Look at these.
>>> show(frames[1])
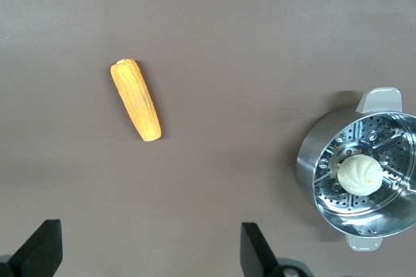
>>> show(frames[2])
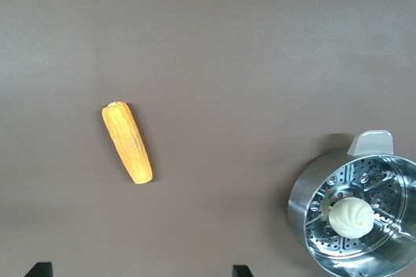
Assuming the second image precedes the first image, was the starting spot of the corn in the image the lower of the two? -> yes
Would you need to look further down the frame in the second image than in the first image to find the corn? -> yes
